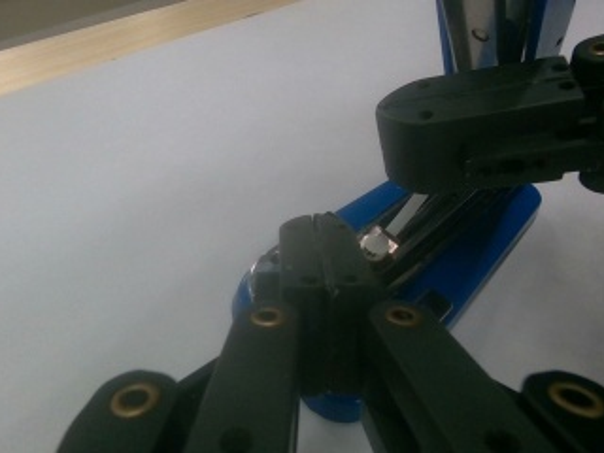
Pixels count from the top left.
How far does the camera sit from the blue plastic hex-key case near (476,250)? Tell me briefly.
Answer: Approximately 15.1 cm.
What is the distance between the camera and point (455,136)? Tell me briefly.
Answer: 9.0 cm.
Tell which is farther away: point (167,51) or point (70,89). Tell me briefly.
Answer: The more distant is point (167,51).
Which has the lower depth value, point (2,91) or point (444,100)? Tell me briefly.
Answer: Point (444,100).
